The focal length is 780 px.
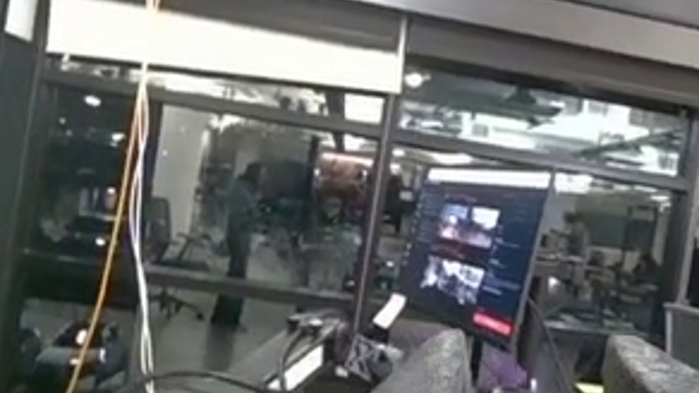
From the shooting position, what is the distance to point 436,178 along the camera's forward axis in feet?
5.511

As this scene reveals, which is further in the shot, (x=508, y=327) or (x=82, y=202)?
(x=82, y=202)

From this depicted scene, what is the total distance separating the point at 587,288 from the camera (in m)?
3.579

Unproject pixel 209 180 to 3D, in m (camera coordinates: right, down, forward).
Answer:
(-0.611, -0.067, 3.654)

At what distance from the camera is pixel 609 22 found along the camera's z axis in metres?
3.540

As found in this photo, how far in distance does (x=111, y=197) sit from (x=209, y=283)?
1.876 ft

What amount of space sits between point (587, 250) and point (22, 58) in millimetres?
2537

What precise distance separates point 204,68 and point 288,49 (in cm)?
38.0

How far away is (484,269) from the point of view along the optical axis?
1384 millimetres

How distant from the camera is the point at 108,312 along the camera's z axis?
361.1 cm

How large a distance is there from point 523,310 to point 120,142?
9.065 feet

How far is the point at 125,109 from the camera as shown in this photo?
365.6cm

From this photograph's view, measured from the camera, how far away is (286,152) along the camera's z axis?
3.644 metres

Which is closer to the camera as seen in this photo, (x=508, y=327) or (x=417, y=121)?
(x=508, y=327)

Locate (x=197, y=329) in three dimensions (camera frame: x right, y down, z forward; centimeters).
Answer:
(-66.4, 60.0, 361.6)

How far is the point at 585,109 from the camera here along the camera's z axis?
3.608 metres

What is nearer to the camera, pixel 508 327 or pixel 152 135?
pixel 508 327

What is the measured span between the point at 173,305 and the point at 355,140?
43.41 inches

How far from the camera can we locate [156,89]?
143.65 inches

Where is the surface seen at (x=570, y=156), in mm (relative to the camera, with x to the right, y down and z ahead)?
(1059, -190, 3603)

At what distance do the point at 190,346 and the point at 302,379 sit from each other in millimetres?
3079
